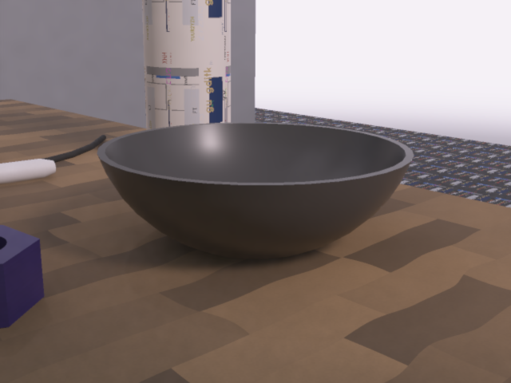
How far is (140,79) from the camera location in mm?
4200

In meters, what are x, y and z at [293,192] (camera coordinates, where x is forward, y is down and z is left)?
(0.211, 0.000, -0.012)

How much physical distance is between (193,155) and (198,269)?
0.290ft

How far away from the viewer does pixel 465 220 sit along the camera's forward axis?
0.30 meters

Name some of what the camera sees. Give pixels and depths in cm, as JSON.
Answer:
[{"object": "bowl", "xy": [255, 206], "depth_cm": 21.3}]

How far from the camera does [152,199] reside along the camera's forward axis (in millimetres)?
225

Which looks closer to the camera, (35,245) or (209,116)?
(35,245)

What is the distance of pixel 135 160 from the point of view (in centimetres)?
28.9

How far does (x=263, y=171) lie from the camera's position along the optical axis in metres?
0.32

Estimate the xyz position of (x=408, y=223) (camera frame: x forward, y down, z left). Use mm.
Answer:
(297, 15, -69)

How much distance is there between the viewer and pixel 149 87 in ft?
1.29

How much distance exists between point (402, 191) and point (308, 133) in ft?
0.22

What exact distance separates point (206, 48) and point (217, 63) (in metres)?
0.01

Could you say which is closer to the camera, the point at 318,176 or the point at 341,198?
the point at 341,198

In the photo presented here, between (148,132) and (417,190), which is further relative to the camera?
(417,190)

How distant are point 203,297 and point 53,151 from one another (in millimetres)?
266

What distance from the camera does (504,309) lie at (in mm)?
211

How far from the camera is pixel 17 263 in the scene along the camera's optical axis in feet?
0.65
